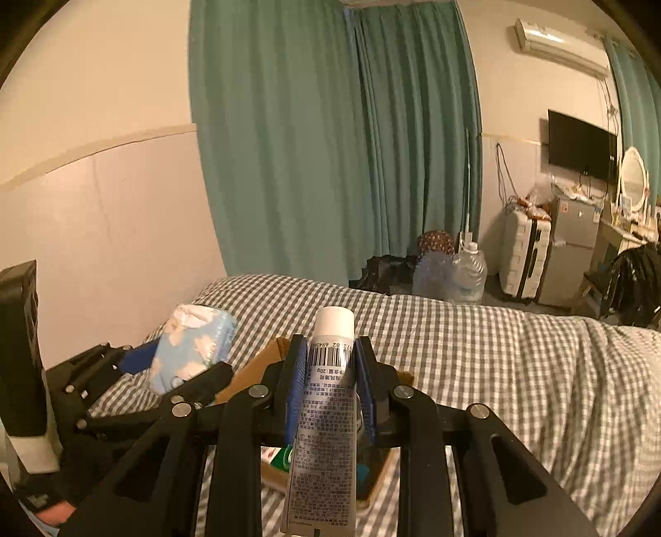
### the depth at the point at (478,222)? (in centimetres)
Looks like 178.7 centimetres.

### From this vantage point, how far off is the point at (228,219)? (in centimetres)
82.6 centimetres, roughly.

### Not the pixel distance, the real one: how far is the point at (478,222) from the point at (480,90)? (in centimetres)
~109.9 centimetres

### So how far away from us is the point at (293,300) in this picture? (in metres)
Maybe 0.621 metres.

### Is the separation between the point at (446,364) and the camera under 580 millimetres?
Yes

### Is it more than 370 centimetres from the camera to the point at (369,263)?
No

